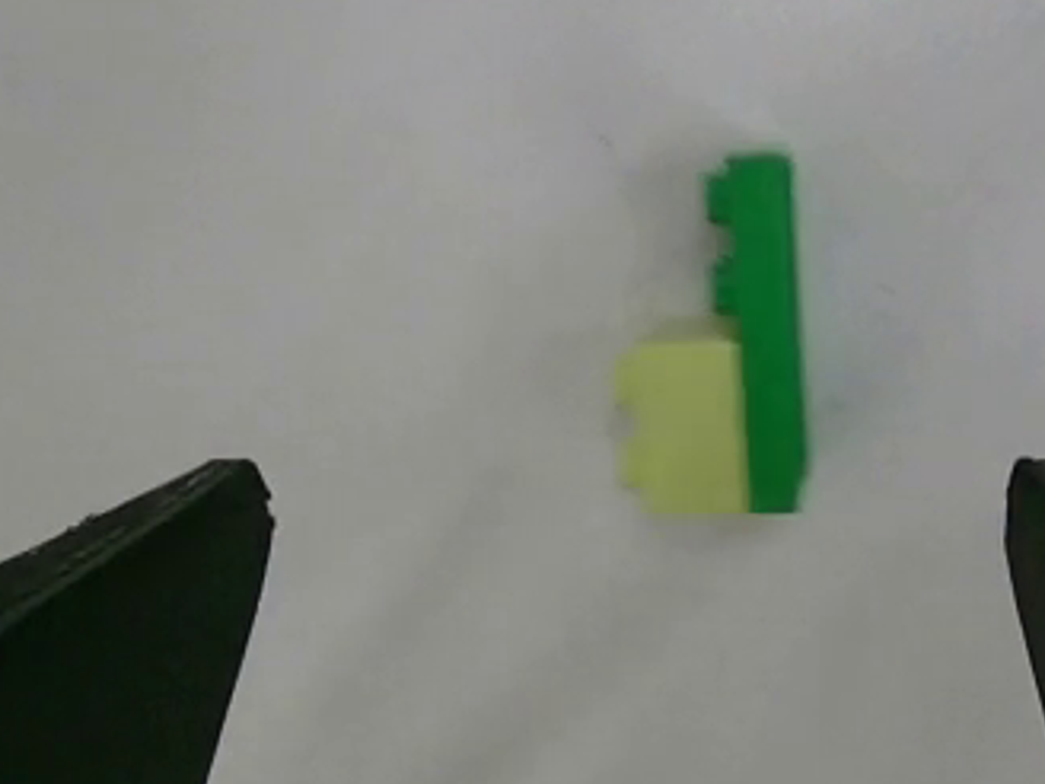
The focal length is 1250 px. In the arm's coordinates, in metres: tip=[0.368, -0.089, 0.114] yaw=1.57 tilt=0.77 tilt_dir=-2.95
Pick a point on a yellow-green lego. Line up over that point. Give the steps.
Yellow-green lego: at (677, 380)
Going straight down, the gripper lands at: (714, 388)
Gap right in the picture: about -0.007 m
Gap up in the picture: about 0.001 m
Picture right, in the arm's axes = (cos(yaw), sin(yaw)) = (cos(1.57), sin(1.57)) = (0.001, 1.000)
Picture up, in the arm's axes = (-sin(yaw), cos(yaw)) = (-1.000, 0.001)
Move = gap right * picture right + gap up * picture up = -0.007 * (0.001, 1.000) + 0.001 * (-1.000, 0.001) = (-0.001, -0.007) m
Target = tip + move = (0.368, -0.089) + (-0.001, -0.007) = (0.367, -0.096) m
Length of the move = sqrt((-0.001)^2 + (-0.007)^2) = 0.007 m
Lined up before moving (within 0.02 m)? 0.007 < 0.02, so yes
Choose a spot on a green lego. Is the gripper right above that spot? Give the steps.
Green lego: at (753, 285)
Going straight down, the gripper lands at: (714, 388)
Gap right in the picture: about 0.006 m
Gap up in the picture: about 0.018 m
Picture right, in the arm's axes = (cos(yaw), sin(yaw)) = (cos(1.57), sin(1.57)) = (0.001, 1.000)
Picture up, in the arm's axes = (-sin(yaw), cos(yaw)) = (-1.000, 0.001)
Move = gap right * picture right + gap up * picture up = 0.006 * (0.001, 1.000) + 0.018 * (-1.000, 0.001) = (-0.018, 0.006) m
Target = tip + move = (0.368, -0.089) + (-0.018, 0.006) = (0.350, -0.083) m
Length of the move = sqrt((-0.018)^2 + 0.006^2) = 0.019 m
Lined up (within 0.02 m)? 0.019 < 0.02, so yes
